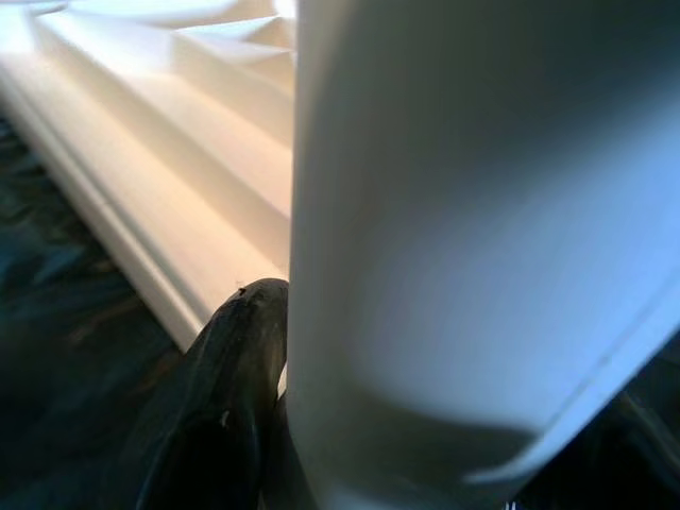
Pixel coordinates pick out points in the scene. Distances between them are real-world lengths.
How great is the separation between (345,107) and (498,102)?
15 millimetres

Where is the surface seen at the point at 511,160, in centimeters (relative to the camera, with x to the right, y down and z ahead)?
(1.7, -0.9, 4.1)

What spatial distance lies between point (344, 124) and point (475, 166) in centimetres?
1.4

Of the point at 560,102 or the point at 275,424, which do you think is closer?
the point at 560,102

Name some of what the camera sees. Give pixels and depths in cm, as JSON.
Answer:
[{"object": "leg", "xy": [458, 213], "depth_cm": 4.5}]

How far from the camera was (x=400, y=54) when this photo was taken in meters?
0.037

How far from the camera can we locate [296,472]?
63 millimetres

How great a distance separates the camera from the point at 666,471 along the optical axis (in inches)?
2.12

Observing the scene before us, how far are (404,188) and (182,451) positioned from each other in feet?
0.138

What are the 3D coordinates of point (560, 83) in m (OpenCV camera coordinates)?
(0.020, -0.015, 0.038)

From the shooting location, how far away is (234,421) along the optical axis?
0.187 feet

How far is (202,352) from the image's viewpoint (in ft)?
0.213

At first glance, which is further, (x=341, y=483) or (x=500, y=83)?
(x=341, y=483)

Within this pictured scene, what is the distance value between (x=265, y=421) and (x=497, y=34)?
58 mm

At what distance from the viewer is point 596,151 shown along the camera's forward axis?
0.040 metres

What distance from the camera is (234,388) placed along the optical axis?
0.193 feet

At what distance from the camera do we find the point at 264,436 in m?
0.063
